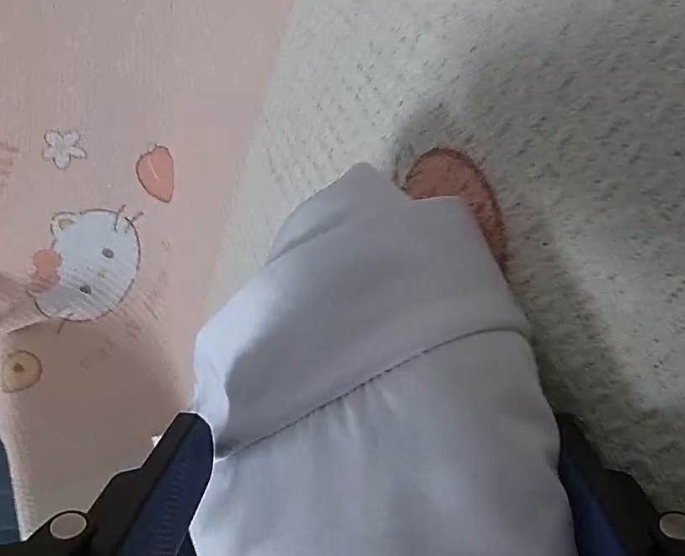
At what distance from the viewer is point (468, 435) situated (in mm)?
88

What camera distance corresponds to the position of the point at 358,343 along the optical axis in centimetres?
10.4

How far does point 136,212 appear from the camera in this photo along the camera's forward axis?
0.56 m

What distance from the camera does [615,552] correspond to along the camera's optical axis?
2.60 inches

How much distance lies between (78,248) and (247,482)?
0.57 meters

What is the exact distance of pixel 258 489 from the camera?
0.10 m

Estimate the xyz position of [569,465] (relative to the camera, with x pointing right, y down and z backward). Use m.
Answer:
(0.043, 0.036, -0.087)

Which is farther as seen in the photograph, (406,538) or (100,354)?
(100,354)

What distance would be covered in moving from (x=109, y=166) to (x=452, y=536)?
54.2 centimetres

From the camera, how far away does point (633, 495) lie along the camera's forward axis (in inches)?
2.94

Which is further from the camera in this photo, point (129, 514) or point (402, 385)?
point (402, 385)

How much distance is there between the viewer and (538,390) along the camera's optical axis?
95 mm

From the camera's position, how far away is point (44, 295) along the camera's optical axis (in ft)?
1.96

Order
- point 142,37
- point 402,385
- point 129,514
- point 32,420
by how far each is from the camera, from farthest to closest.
point 32,420 > point 142,37 > point 402,385 > point 129,514

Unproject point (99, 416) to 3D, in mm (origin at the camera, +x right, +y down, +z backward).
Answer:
(-287, 162, -550)

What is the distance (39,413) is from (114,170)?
0.979ft

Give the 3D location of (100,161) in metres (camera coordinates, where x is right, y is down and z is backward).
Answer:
(-0.264, -0.126, -0.512)

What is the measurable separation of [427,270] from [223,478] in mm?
66

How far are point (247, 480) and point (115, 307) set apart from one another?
58.0 centimetres

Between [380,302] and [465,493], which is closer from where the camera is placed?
[465,493]

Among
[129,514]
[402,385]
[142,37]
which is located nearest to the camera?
[129,514]

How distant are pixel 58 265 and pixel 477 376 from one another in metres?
0.63

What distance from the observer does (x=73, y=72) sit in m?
0.43
